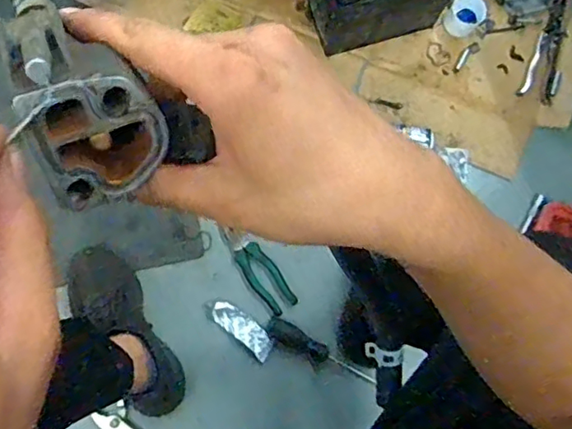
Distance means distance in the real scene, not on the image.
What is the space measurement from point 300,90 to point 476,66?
38.50 inches

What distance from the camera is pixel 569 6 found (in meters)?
1.105

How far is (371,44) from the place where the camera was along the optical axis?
1.058m

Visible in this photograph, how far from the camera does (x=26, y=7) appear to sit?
0.248 meters

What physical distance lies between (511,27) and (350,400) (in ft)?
2.538

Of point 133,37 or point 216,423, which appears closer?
point 133,37

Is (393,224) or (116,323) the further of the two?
(116,323)

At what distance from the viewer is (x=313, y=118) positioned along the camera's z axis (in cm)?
22.0

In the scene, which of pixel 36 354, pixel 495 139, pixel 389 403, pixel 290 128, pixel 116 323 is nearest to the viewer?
pixel 36 354

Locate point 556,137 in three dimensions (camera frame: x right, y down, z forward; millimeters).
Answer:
(517, -147, 1083)

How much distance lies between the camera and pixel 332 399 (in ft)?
3.159

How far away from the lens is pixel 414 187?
0.241m

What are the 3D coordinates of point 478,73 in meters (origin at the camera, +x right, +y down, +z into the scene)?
(0.375, -0.275, 1.094)

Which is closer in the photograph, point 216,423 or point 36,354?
point 36,354

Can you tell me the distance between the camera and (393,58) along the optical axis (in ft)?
3.561

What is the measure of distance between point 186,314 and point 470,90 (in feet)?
2.220

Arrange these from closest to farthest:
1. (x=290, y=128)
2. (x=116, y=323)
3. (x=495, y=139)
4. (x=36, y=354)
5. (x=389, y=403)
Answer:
(x=36, y=354) < (x=290, y=128) < (x=389, y=403) < (x=116, y=323) < (x=495, y=139)

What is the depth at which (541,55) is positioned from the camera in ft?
3.588

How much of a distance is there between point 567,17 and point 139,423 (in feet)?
3.567

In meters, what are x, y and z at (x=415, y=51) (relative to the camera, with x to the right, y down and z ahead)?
(0.251, -0.318, 1.086)

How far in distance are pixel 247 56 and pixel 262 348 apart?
0.806 metres

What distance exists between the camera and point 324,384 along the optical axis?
0.967 meters

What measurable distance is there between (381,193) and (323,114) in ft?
0.132
